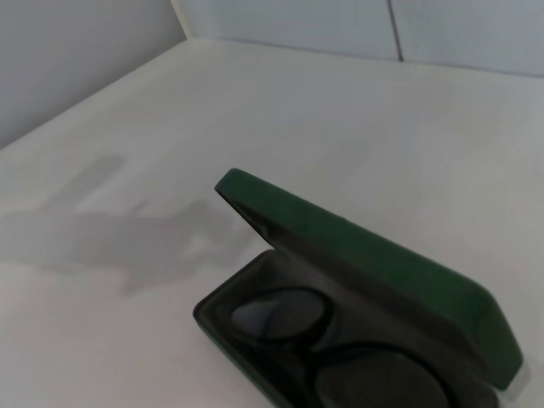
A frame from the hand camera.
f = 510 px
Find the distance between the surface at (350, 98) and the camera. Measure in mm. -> 545
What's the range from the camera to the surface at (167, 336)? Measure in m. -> 0.37
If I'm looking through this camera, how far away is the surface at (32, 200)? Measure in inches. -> 23
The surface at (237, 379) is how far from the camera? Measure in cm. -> 33
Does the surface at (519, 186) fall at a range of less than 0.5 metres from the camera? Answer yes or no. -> Yes.
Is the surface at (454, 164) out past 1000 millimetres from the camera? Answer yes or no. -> No.
